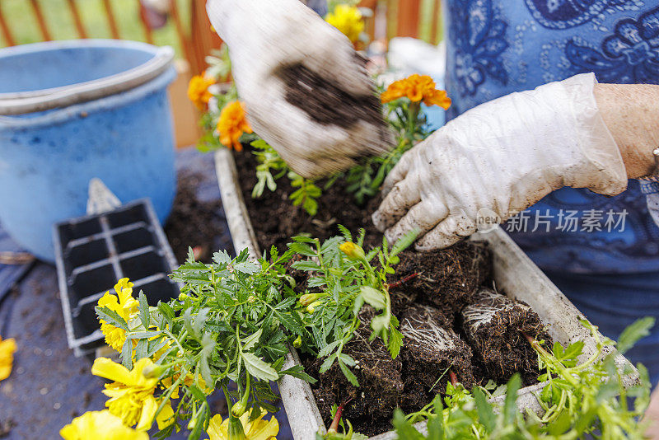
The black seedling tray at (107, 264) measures 12.9 cm across.
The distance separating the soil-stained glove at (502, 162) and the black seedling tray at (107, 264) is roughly 37.8 cm.
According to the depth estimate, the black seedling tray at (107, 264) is 49.1 cm from the camera.
